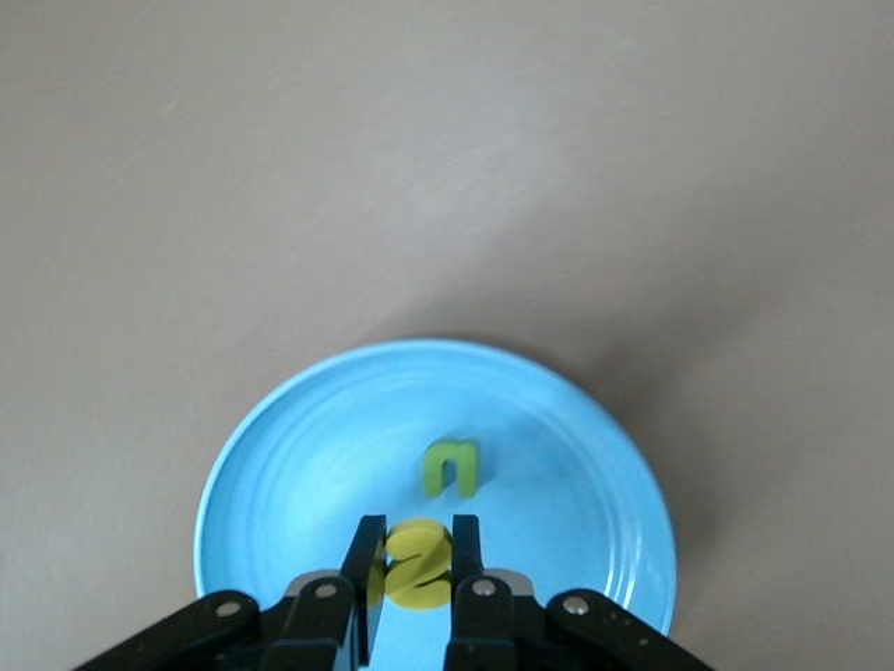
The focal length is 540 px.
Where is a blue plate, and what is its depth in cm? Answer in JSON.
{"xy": [569, 509], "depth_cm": 23.0}
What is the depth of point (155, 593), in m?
0.258
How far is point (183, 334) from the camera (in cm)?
23.8
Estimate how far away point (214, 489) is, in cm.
22.4
